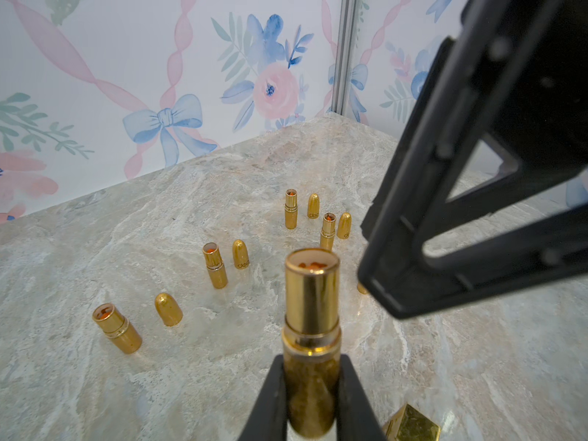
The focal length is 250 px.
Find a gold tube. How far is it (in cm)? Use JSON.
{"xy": [311, 336], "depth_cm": 7.3}
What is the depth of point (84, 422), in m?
0.208
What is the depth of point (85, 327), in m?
0.264
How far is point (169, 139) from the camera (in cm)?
49.4
